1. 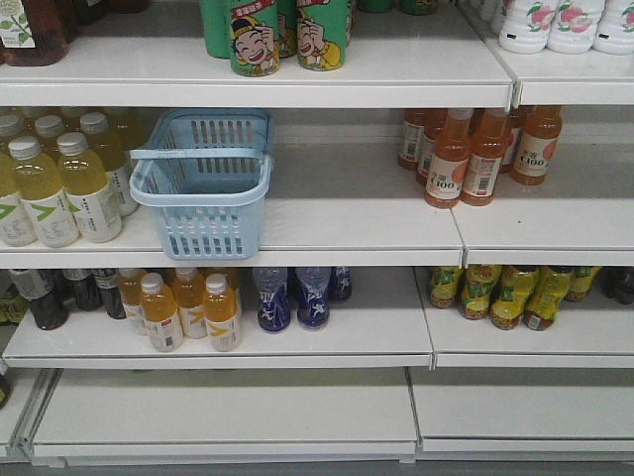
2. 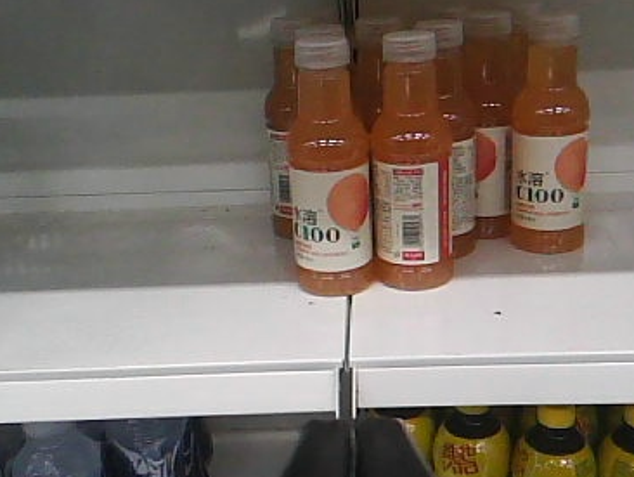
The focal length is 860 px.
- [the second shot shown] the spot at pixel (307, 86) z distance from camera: 646 mm
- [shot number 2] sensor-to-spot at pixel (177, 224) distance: 870 mm
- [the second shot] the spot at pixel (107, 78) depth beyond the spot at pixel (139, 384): 293 mm
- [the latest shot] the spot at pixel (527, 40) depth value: 730 mm
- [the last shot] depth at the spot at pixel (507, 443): 720 mm
